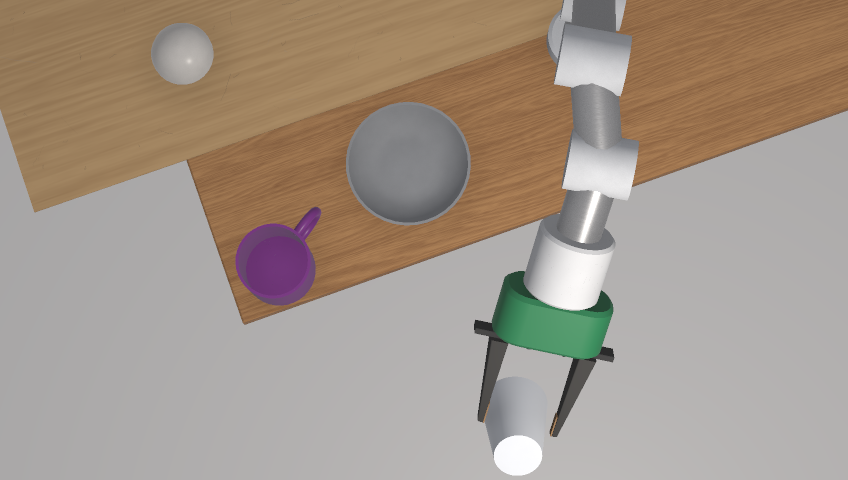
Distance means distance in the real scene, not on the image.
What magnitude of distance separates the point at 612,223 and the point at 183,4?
82.2 cm

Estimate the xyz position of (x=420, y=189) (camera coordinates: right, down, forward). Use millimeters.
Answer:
(-4, -55, 2038)

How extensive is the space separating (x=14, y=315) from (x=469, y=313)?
2.095 feet

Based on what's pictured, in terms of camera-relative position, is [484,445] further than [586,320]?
Yes

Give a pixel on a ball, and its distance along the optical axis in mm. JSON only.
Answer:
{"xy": [182, 53], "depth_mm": 1991}

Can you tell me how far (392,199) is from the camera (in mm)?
2034

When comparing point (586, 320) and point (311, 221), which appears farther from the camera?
point (311, 221)

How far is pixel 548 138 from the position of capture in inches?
80.63

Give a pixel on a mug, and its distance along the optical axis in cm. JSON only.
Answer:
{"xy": [278, 261], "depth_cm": 202.9}

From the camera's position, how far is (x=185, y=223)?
2.65 metres

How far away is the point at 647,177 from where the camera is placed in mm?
2043

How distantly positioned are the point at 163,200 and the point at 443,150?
72.7cm

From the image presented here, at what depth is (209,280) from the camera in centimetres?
263.8

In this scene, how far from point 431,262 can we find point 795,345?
0.52 m

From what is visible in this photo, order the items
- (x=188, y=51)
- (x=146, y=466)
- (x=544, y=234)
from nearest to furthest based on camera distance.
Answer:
1. (x=544, y=234)
2. (x=188, y=51)
3. (x=146, y=466)

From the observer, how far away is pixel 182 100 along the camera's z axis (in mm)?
2052

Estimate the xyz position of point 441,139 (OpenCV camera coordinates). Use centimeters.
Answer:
(1.9, -10.9, 203.7)

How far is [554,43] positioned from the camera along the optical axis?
2.02m

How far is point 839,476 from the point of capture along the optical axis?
8.540 feet
